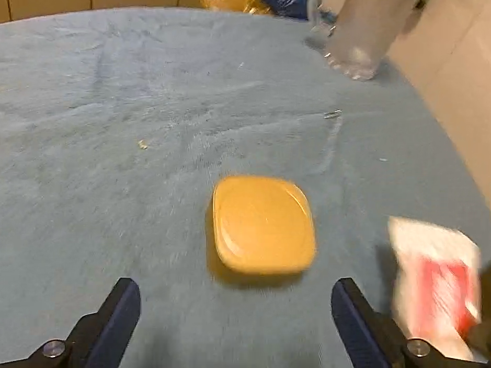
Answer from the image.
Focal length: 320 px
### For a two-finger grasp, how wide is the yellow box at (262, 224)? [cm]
6.7cm.

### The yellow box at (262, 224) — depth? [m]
0.194m.

